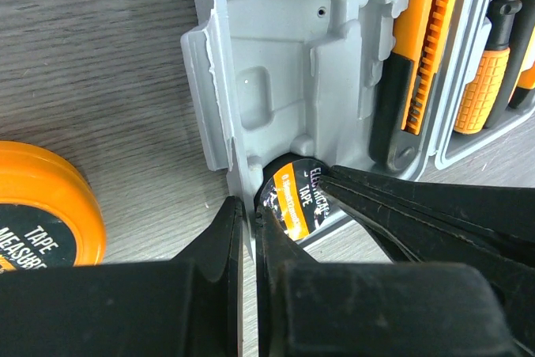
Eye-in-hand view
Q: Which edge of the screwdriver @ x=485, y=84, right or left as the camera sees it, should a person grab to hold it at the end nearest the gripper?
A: left
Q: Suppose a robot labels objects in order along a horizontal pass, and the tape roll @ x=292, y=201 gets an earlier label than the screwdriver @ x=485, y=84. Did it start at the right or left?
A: left
